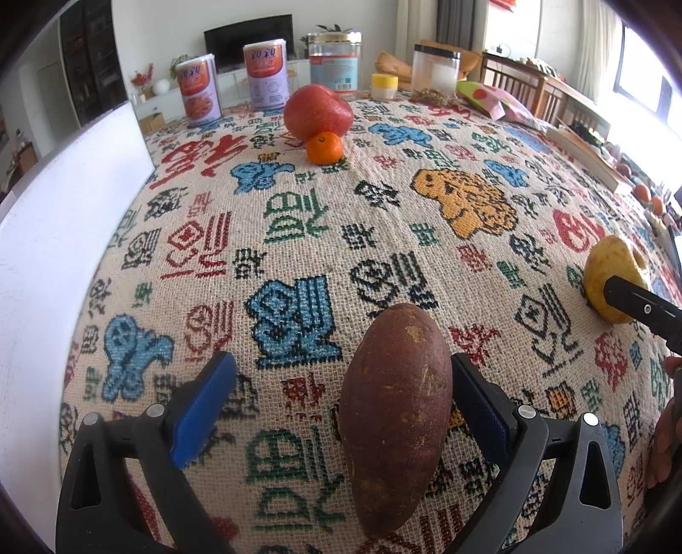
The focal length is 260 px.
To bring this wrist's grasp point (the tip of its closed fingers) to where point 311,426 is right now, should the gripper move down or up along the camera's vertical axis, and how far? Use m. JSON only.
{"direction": "down", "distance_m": 0.025}

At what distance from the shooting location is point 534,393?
0.097 meters

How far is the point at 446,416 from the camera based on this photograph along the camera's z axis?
0.234 ft

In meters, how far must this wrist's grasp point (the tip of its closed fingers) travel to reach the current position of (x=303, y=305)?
0.029

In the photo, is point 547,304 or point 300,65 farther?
point 300,65

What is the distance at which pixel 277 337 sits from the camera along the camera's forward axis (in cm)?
12.3

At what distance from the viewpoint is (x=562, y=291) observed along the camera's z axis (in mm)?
134

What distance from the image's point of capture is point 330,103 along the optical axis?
0.651ft

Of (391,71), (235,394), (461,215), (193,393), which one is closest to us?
(193,393)

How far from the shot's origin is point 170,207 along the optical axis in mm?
192

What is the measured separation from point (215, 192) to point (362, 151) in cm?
14.4

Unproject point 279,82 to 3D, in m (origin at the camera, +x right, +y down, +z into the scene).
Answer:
(-0.088, -0.303, 0.308)

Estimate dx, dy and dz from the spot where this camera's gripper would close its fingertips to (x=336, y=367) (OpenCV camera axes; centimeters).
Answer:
(0.0, 0.4, -1.7)

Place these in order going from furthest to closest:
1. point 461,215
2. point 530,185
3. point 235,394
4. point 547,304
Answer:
point 530,185 → point 461,215 → point 547,304 → point 235,394

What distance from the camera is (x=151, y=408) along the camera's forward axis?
2.51 inches

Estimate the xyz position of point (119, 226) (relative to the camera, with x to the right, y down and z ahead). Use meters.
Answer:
(-0.208, -0.054, 0.184)

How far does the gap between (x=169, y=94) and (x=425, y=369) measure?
119.77 inches

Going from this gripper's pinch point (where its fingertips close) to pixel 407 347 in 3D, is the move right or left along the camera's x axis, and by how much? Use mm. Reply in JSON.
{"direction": "right", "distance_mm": 22}

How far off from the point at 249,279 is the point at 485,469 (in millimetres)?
156

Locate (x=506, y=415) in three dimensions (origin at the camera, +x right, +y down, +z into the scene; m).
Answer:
(0.054, 0.043, 0.063)

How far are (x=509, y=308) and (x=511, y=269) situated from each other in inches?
1.32

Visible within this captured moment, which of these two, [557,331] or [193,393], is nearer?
[193,393]

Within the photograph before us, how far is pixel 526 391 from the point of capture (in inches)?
3.91

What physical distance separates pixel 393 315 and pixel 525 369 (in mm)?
85

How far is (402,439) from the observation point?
65 mm

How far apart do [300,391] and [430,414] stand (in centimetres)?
5.9

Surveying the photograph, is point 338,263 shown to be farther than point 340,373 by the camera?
Yes
